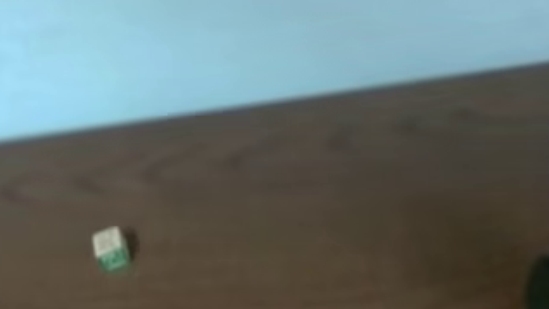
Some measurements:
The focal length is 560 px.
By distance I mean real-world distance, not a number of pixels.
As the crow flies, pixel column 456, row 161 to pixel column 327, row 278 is 21 cm.
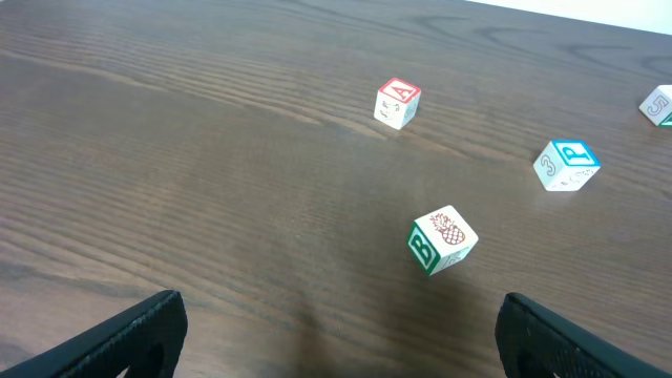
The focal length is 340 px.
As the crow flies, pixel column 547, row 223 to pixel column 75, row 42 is 51 cm.
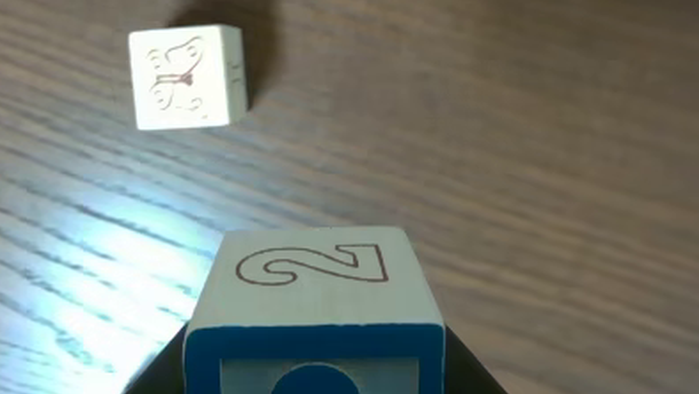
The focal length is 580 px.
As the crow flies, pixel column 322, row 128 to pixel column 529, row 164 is 7 cm.
